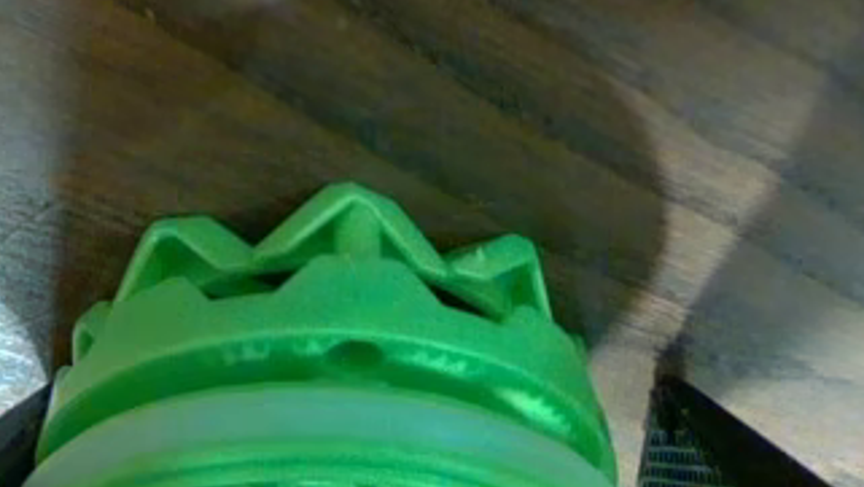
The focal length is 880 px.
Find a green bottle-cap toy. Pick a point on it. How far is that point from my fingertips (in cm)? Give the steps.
Where the fingertips would meet: at (348, 429), depth: about 9.5 cm
Green bottle-cap toy: at (324, 439), depth: about 6.1 cm
Forward = object depth - fingertip depth = 6.1 - 9.5 = -3.4 cm
Right of the fingertips: about -0.1 cm
Down from the fingertips: about -1.1 cm
Distance = sqrt(forward^2 + right^2 + down^2) = sqrt((-3.4)^2 + (-0.1)^2 + (-1.1)^2) = 3.6 cm
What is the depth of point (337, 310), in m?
0.066
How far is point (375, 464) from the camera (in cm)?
6.1
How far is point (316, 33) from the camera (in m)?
0.065
